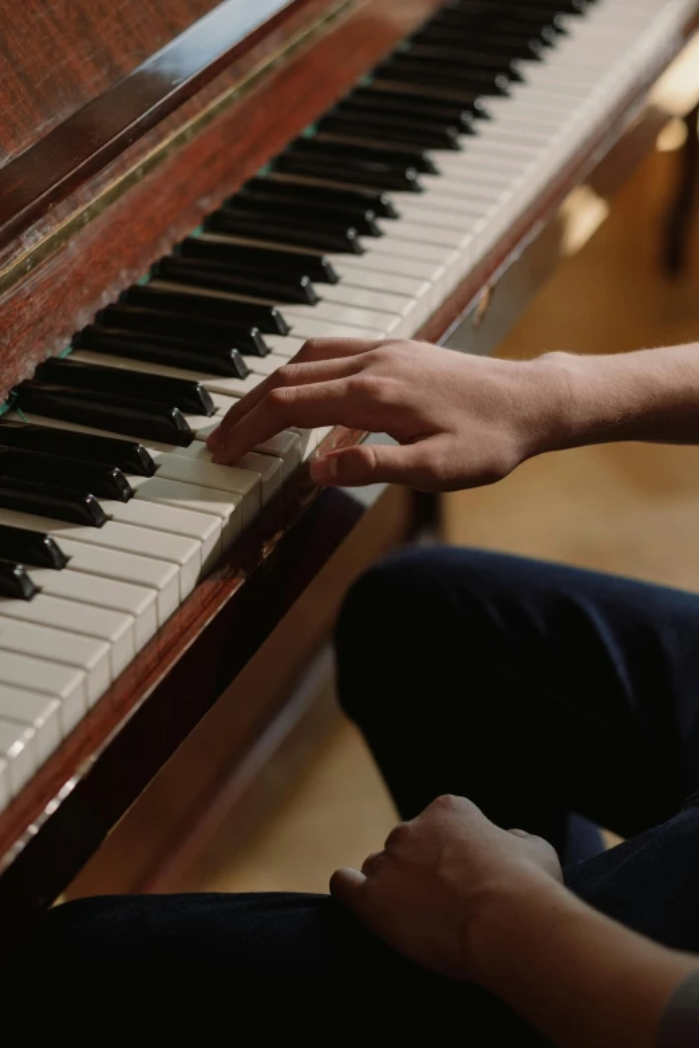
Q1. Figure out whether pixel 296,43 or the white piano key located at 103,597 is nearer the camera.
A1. The white piano key located at 103,597.

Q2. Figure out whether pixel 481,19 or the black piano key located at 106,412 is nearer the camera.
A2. The black piano key located at 106,412.

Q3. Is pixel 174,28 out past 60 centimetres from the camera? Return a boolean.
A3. True

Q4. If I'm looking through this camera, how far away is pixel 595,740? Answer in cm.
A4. Approximately 92.9 centimetres.

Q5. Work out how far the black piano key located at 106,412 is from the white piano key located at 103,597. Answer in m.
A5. Approximately 0.131 metres.

